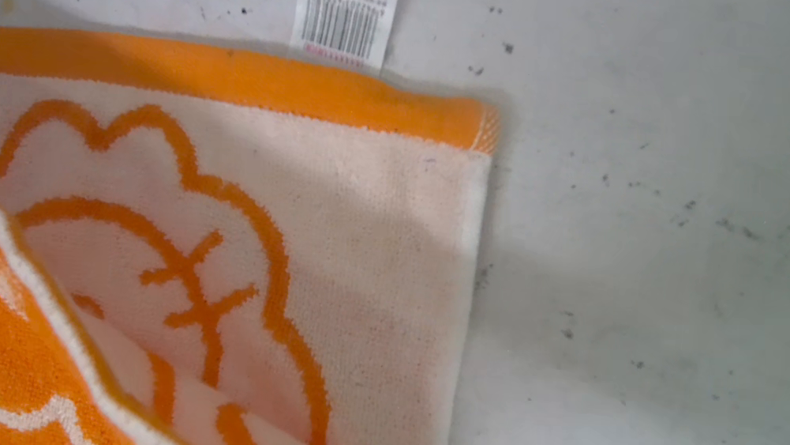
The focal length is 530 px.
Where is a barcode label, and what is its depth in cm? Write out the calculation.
Pixel: (344, 14)
Endpoints: (295, 5), (392, 29)
Size in pixels = √((392 − 295)² + (29 − 5)²) = 100 px
Actual size ≈ 3.1 cm
Depth = focal length × actual size / size in pixels = 530 × 3.1 / 100 = 16.4 cm
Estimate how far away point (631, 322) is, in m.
0.14
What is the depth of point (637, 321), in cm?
14.3
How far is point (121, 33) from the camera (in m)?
0.18
